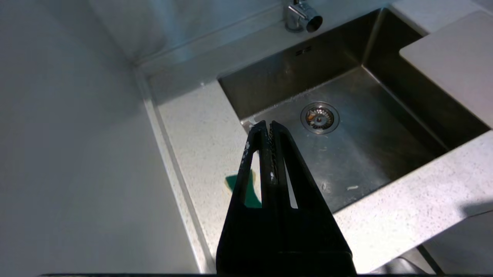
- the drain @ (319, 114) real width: 11.3 cm.
